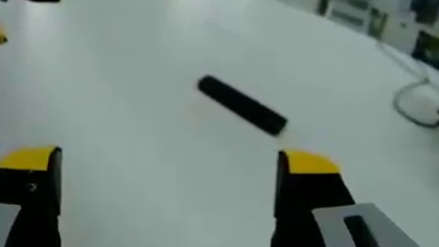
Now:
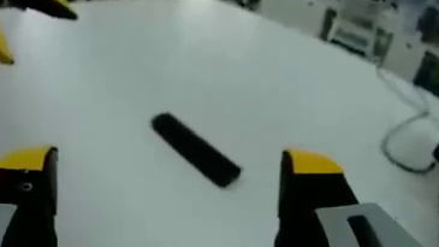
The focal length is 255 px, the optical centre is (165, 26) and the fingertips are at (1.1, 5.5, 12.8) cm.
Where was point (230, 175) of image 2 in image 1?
[277, 124]
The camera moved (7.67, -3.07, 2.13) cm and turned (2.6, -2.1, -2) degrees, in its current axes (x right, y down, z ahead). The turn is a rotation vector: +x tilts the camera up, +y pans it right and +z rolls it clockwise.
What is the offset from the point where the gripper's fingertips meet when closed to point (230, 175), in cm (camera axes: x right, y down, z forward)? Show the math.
Match in image 1: (277, 124)
Lens distortion: too large to triangulate
Depth ≈ 27.3 cm
Right of the camera ≈ 8.1 cm
Down from the camera ≈ 18.6 cm
Offset = (right, down, depth) - fingertips = (8.1, 18.6, 27.3) - (1.1, 5.5, 12.8) = (7.0, 13.1, 14.5) cm
Between the fingers? no
